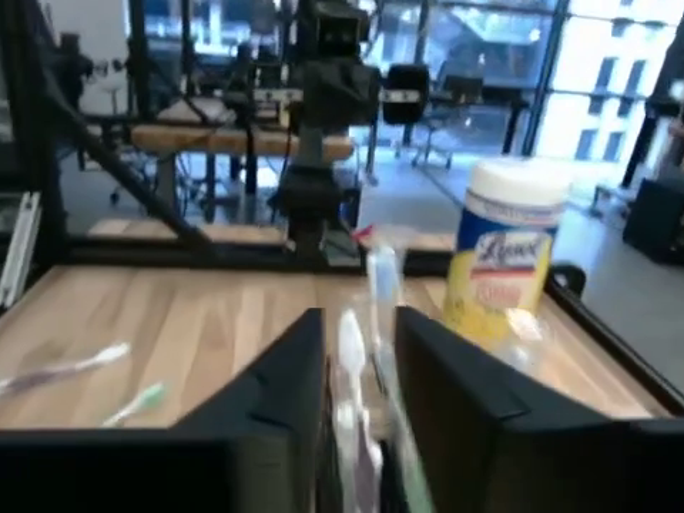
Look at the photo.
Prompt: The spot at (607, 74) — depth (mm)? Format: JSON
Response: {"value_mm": 4570}

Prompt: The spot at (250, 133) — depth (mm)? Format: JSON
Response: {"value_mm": 1568}

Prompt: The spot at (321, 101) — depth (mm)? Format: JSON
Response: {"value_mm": 427}

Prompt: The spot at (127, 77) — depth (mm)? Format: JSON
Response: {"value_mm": 2094}

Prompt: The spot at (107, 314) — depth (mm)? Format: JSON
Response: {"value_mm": 543}

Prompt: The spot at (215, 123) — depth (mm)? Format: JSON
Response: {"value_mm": 1631}

